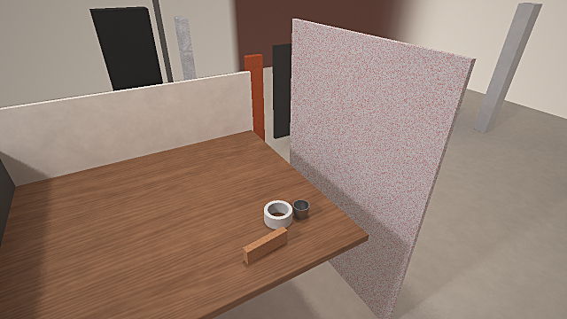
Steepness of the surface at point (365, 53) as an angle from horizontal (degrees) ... 90
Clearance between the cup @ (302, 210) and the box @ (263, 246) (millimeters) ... 100
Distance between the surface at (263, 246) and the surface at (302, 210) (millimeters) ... 207
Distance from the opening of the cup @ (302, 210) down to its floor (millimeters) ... 43
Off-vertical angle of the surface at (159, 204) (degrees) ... 90
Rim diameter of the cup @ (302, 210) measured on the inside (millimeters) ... 56
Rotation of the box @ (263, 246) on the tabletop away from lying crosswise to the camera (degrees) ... 37
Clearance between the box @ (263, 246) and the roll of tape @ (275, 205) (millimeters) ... 41
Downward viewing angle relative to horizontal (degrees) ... 32
